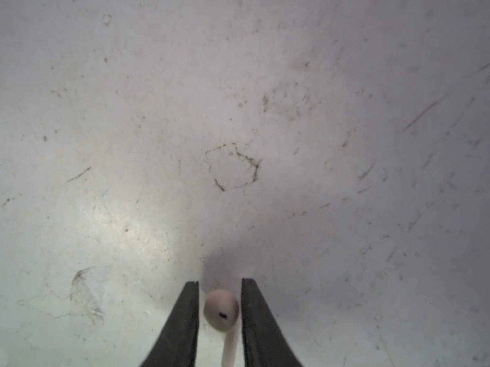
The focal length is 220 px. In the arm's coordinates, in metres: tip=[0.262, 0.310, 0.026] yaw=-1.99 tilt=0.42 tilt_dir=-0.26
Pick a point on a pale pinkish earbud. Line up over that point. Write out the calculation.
Pale pinkish earbud: at (229, 312)
Going straight down, the gripper lands at: (220, 280)
Gap right in the picture ≈ 0.004 m
Gap up in the picture ≈ -0.007 m
Picture right, in the arm's axes = (cos(yaw), sin(yaw)) = (cos(-1.99), sin(-1.99)) = (-0.407, -0.913)
Picture up, in the arm's axes = (-sin(yaw), cos(yaw)) = (0.913, -0.407)
Move = gap right * picture right + gap up * picture up = 0.004 * (-0.407, -0.913) + (-0.007) * (0.913, -0.407) = (-0.008, -0.001) m
Target = tip + move = (0.262, 0.310) + (-0.008, -0.001) = (0.254, 0.309) m
Length of the move = sqrt((-0.008)^2 + (-0.001)^2) = 0.008 m
Lined up to begin with (within 0.02 m)? 0.008 < 0.02, so yes
